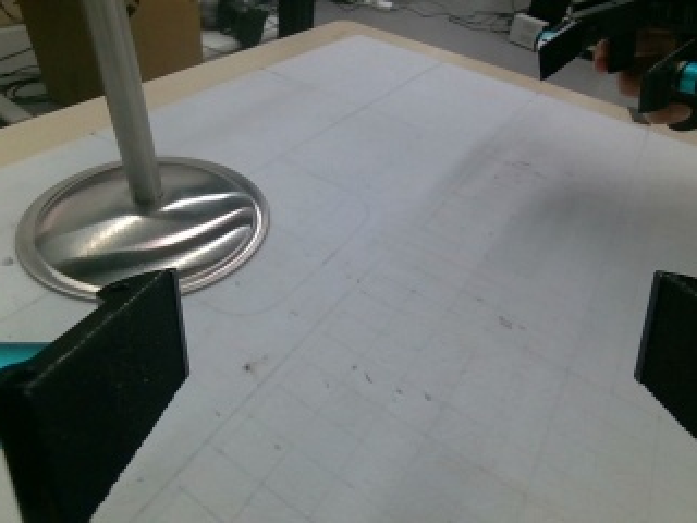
Of the spot at pixel <262, 57> and the spot at pixel <428, 443>, which is a longer way from the camera?
The spot at pixel <262, 57> is farther.
Tell me the distance from the camera to the spot at pixel <201, 310>.
The spot at pixel <201, 310> sits about 25.9 centimeters away.
What's the distance to the spot at pixel <360, 402> from the camera position?
Depth: 22.8 centimeters.
